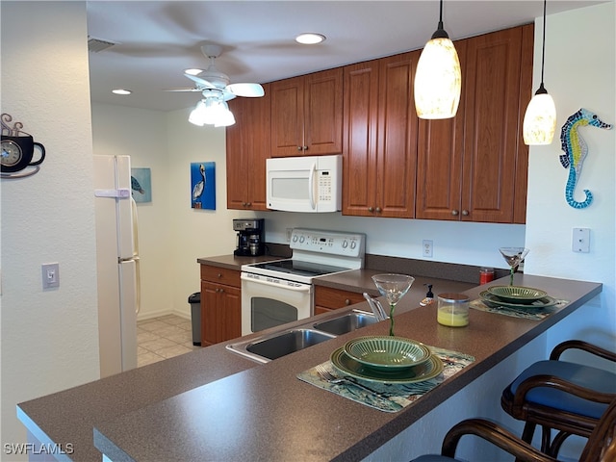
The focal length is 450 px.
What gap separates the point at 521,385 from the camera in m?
1.58

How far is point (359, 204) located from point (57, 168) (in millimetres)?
1848

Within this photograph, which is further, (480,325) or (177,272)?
(177,272)

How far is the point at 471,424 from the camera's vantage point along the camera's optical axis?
126cm

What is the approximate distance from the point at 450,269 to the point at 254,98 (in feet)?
6.91

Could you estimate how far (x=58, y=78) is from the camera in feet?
6.71

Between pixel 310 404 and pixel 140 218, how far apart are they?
447 centimetres

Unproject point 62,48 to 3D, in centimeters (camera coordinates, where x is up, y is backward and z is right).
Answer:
(83, -205, -112)

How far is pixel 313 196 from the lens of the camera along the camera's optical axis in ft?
10.8

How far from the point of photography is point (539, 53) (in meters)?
2.30

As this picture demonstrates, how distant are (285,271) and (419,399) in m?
2.41

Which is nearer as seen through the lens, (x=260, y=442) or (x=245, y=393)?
(x=260, y=442)

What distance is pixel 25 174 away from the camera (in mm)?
1971

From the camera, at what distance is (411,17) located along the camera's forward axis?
2254 millimetres

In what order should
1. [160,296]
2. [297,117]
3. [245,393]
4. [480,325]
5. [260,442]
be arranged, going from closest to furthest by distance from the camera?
[260,442] → [245,393] → [480,325] → [297,117] → [160,296]

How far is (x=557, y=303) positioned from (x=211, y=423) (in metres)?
1.51

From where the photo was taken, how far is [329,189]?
3.23 metres

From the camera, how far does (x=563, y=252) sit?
2.28m

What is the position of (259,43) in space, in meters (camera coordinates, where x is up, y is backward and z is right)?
(1.11, -2.66, -0.29)

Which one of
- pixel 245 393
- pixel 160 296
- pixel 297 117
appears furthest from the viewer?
pixel 160 296

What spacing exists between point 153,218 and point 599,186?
4358 millimetres

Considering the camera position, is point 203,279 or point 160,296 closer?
point 203,279

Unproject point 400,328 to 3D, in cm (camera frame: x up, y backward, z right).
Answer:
(-33, -153, 32)
